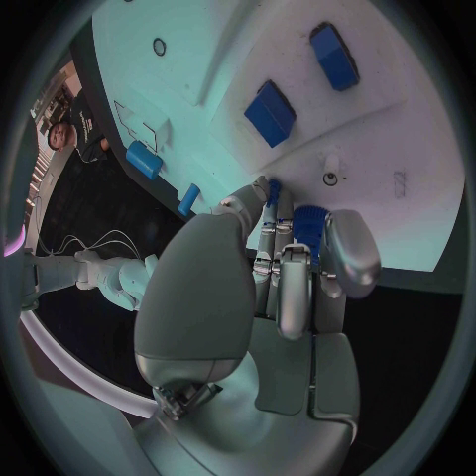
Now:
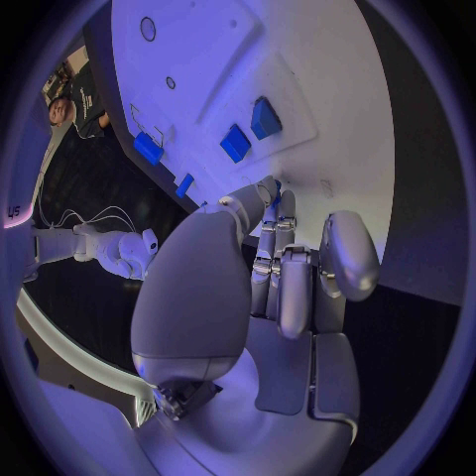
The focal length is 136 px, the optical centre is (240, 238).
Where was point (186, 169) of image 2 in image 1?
[190, 178]
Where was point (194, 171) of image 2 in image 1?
[200, 179]
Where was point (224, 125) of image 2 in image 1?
[247, 90]
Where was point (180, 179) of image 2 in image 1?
[184, 193]
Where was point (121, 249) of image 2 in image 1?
[121, 280]
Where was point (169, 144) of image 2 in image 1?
[165, 149]
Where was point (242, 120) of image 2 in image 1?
[280, 76]
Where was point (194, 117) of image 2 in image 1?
[197, 93]
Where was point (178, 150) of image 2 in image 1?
[177, 155]
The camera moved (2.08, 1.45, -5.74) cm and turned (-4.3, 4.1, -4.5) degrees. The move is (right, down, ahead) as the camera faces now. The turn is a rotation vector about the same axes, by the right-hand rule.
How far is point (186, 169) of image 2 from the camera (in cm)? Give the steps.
Match in image 1: (190, 178)
Lens distortion: too large to triangulate
Depth by eye ≈ 23.8 cm
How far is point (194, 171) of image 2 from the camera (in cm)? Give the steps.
Match in image 1: (200, 179)
Lens distortion: too large to triangulate
Depth by eye ≈ 23.3 cm
